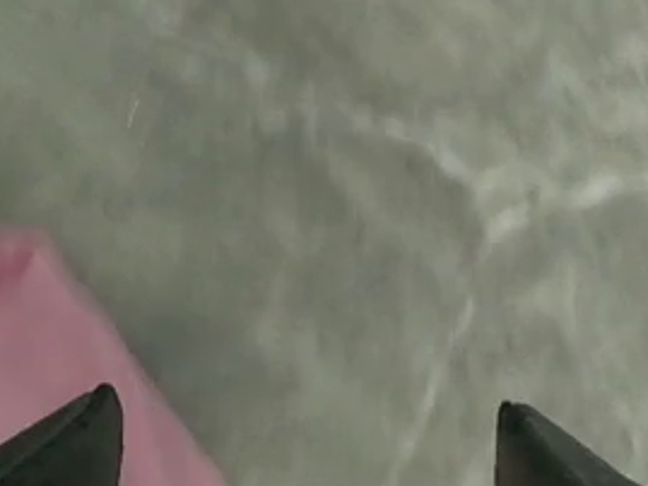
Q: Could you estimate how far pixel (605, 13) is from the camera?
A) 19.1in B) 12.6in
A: B
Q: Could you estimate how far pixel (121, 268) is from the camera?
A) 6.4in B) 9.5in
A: B
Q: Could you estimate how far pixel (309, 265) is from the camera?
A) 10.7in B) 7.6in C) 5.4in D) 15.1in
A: A
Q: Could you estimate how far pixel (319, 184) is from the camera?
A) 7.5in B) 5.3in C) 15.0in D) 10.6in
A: D
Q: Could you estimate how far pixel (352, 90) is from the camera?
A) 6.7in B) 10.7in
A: B
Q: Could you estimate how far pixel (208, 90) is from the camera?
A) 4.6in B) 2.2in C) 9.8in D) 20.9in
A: C
